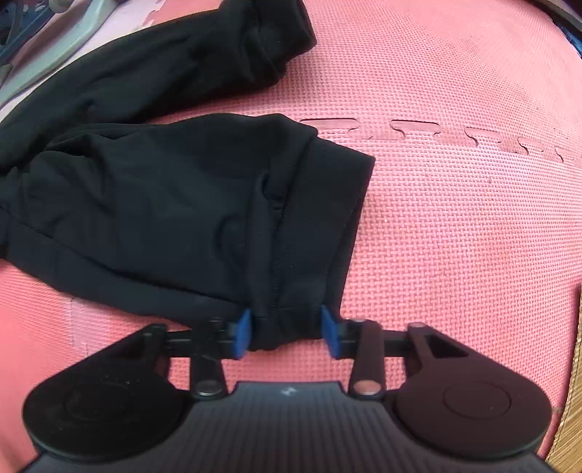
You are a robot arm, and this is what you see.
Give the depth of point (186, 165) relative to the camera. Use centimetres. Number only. 17.9
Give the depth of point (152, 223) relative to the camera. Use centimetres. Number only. 16.8
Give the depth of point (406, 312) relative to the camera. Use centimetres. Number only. 17.2
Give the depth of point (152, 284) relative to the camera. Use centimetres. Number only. 16.8
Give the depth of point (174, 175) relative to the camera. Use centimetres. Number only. 17.6
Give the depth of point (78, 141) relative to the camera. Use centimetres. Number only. 18.3
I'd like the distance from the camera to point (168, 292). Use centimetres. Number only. 16.3
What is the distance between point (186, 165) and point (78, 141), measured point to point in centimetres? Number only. 12.9
